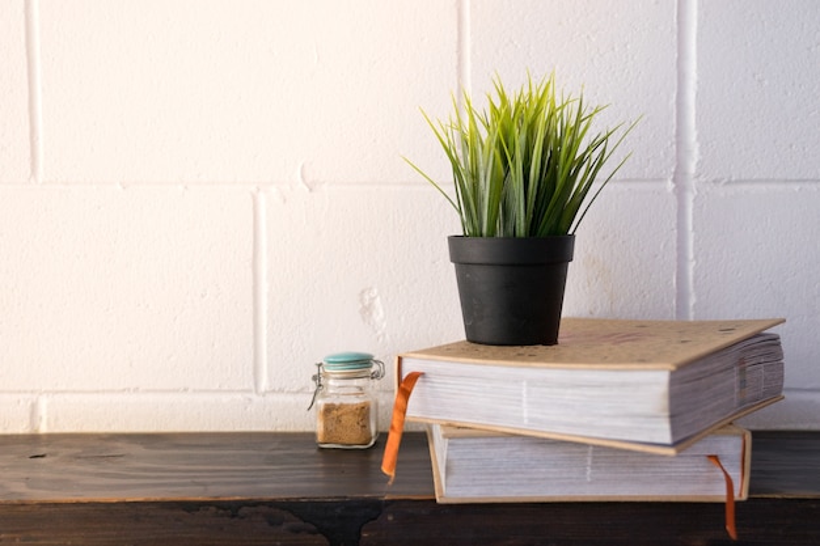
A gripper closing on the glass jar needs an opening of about 2.1 in.
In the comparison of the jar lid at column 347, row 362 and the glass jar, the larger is the glass jar.
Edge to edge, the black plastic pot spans 3.3 in.
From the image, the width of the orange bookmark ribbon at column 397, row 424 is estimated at 0.4 in.
